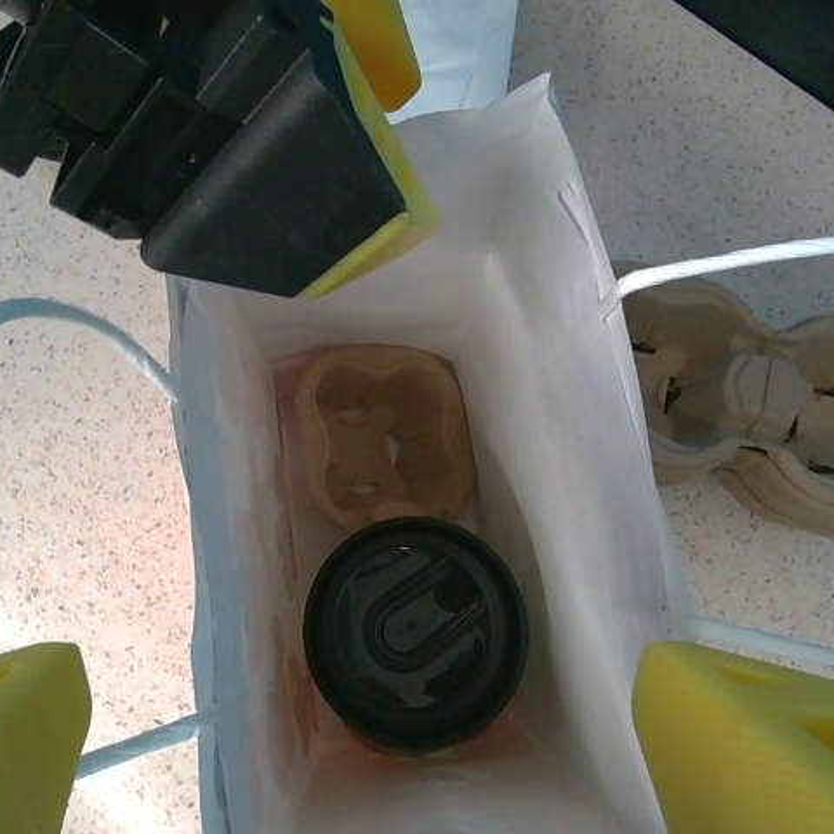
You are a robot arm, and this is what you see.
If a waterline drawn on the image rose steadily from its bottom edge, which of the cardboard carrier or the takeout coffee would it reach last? The cardboard carrier.
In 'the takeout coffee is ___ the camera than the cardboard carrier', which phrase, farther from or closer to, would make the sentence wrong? Farther from.
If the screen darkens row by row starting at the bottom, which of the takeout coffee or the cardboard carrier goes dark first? The takeout coffee.
